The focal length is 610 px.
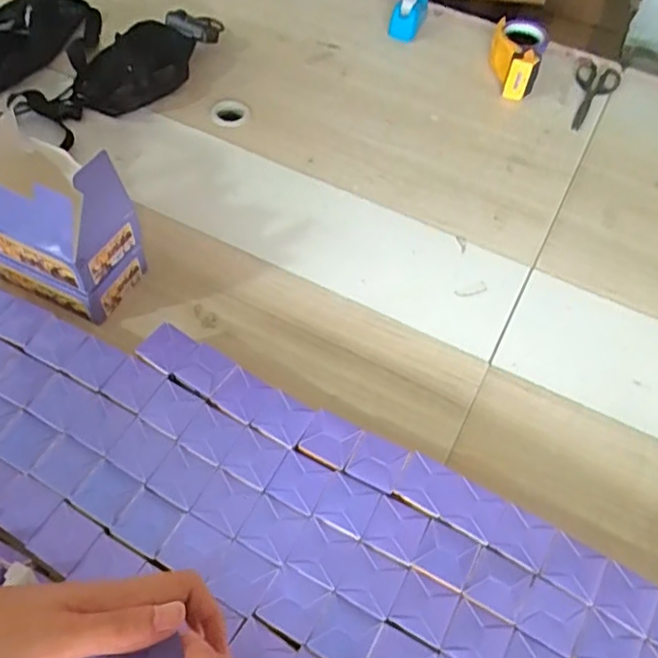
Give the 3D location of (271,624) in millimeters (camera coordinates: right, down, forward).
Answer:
(-59, 301, 600)

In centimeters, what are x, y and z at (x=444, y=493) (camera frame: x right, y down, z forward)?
(13.3, 19.0, 69.4)

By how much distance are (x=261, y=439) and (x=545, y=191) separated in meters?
0.701

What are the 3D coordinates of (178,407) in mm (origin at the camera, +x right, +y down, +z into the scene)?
(-184, 96, 732)

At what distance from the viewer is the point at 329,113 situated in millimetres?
1213

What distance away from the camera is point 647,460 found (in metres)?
0.798

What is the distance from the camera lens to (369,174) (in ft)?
3.561

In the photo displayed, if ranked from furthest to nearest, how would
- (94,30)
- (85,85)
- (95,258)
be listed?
1. (94,30)
2. (85,85)
3. (95,258)

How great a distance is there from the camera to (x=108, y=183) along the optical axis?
0.769m

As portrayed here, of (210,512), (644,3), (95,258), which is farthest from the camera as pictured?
(644,3)

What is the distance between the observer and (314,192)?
1.067 metres

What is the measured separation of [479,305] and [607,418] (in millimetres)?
238

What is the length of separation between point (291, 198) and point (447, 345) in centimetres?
38.5

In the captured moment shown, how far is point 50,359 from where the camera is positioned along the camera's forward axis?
2.493ft

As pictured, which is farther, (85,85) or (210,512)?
(85,85)

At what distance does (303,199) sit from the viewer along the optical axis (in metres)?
1.062

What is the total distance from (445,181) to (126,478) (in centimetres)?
73.1

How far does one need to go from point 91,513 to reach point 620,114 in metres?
1.182

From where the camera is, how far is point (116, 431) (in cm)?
71.5

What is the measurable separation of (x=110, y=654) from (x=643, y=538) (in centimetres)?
68.8

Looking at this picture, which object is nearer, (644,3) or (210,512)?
(210,512)

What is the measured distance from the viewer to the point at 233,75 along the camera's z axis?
1247mm
